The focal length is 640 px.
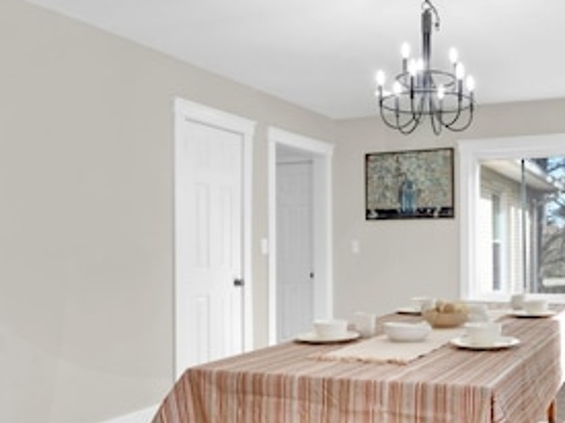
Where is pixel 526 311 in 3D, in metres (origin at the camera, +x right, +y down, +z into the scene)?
(1.29, 0.52, 3.20)

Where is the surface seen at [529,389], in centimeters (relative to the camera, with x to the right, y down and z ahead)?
(85, 61, 207)

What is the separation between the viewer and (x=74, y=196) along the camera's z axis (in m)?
3.93

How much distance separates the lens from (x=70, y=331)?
12.6 feet

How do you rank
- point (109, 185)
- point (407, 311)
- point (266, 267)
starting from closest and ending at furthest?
point (407, 311) < point (109, 185) < point (266, 267)

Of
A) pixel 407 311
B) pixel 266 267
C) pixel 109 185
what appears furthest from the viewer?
pixel 266 267

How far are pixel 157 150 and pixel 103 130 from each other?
0.40 metres

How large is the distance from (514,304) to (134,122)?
255cm

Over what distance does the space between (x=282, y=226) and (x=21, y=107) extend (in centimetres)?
332

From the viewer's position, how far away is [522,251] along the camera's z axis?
17.8 feet

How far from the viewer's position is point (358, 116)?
6.15 meters

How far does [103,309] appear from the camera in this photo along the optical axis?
13.2ft

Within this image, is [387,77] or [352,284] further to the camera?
[352,284]

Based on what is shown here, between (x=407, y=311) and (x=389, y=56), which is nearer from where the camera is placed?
(x=407, y=311)

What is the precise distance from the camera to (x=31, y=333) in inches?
144

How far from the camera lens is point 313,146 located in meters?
6.00

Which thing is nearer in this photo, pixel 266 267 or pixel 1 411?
pixel 1 411

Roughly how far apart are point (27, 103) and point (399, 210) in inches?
128

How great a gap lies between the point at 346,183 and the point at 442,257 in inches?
47.6

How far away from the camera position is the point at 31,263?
145 inches

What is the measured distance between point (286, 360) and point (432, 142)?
13.1 feet

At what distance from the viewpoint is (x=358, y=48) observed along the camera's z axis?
4182 millimetres

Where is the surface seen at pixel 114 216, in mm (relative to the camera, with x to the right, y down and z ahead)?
(-942, 44, 4130)
